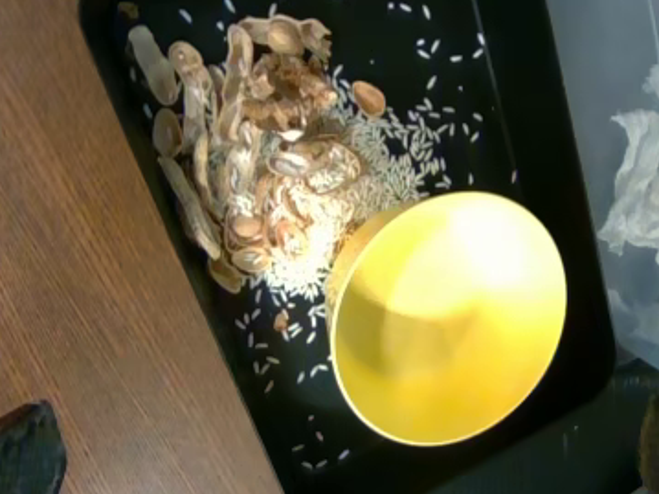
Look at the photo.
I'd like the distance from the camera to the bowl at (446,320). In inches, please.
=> around 12.3 inches
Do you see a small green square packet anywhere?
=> no
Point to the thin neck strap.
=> I can't answer that: there isn't a thin neck strap in the photo.
